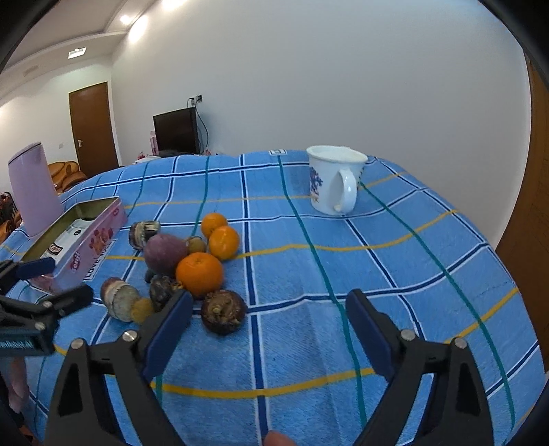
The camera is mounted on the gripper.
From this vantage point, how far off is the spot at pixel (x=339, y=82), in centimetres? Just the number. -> 92.7
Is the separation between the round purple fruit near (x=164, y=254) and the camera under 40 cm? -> yes
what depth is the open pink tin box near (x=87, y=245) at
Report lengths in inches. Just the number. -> 8.6
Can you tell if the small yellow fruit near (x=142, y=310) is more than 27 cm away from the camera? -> no
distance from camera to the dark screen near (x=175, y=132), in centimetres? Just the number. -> 174.7
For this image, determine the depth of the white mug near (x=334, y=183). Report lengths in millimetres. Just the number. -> 294
